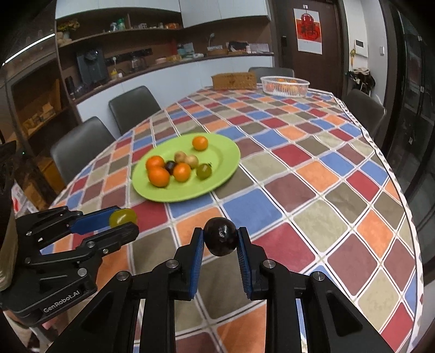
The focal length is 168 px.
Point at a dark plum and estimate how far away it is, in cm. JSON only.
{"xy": [220, 236], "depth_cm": 10.5}
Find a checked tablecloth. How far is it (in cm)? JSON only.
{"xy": [312, 174], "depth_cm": 27.4}
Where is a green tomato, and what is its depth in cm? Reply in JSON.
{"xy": [122, 216], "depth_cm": 12.9}
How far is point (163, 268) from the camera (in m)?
0.072
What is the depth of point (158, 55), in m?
1.469
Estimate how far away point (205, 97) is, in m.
0.786
